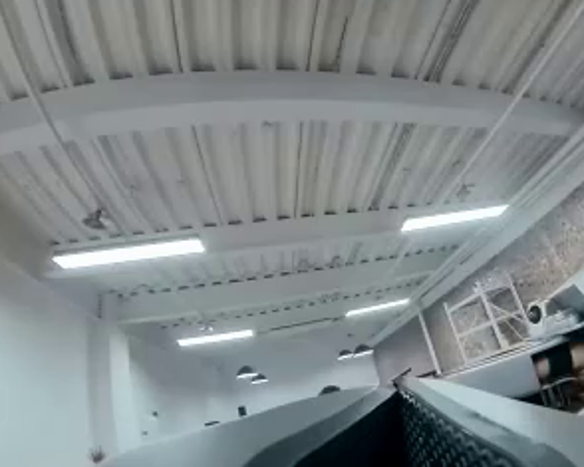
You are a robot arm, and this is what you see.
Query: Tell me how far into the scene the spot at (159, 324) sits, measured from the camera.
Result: About 5.8 m.
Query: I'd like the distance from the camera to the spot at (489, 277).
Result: Roughly 3.8 m from the viewpoint.
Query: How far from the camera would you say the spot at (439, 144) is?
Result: Maybe 2.4 m.
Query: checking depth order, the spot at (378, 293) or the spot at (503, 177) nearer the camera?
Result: It looks like the spot at (503, 177) is nearer.
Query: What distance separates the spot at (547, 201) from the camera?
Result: Roughly 2.5 m.
